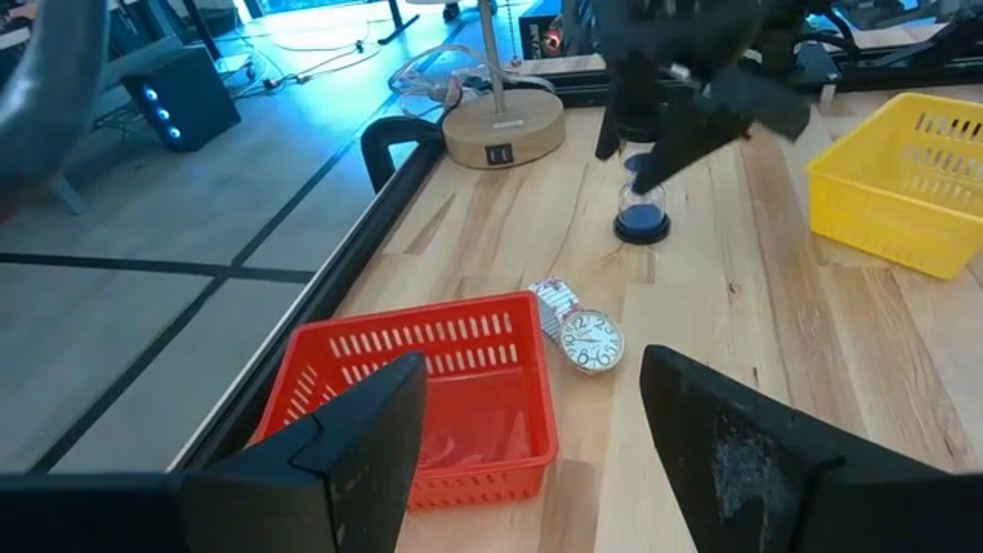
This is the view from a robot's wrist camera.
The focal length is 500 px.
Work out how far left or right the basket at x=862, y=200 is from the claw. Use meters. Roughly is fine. right 0.23 meters
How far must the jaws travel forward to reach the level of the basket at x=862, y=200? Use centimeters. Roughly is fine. 23 centimeters
